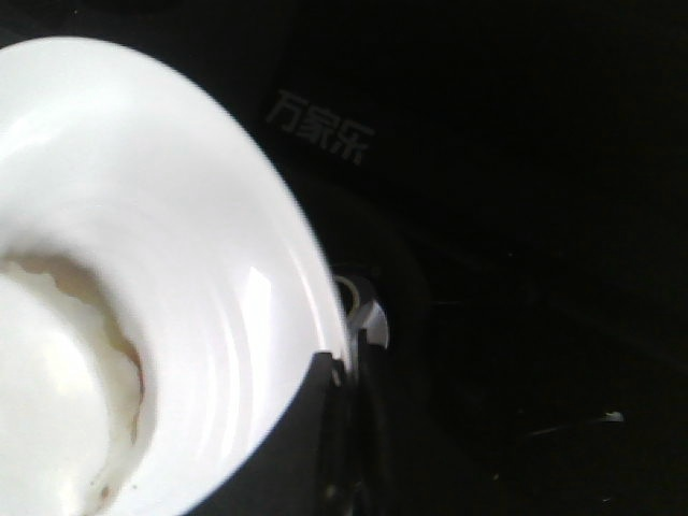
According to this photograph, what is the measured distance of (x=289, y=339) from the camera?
0.393ft

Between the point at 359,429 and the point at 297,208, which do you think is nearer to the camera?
the point at 359,429

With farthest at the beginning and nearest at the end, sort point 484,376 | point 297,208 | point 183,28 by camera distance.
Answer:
1. point 183,28
2. point 484,376
3. point 297,208

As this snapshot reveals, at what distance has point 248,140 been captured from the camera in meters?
0.120

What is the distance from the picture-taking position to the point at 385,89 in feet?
0.700

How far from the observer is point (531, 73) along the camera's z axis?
199 mm

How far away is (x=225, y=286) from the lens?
130mm

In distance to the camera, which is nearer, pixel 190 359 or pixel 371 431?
pixel 371 431

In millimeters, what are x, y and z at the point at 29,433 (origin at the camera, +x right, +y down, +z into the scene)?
(-85, 51, 146)

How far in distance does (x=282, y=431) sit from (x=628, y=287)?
158mm

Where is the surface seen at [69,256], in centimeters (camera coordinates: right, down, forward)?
(-7.4, 0.3, 14.7)

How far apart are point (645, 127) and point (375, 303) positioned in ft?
0.372

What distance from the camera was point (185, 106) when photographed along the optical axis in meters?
0.124

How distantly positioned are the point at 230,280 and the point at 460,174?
11.0cm

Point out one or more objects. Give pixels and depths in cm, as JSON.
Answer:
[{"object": "egg", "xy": [48, 367], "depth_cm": 14.3}]

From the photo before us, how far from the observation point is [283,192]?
0.117 m

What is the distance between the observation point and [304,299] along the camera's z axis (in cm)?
11.6

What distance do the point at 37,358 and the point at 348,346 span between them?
0.092m
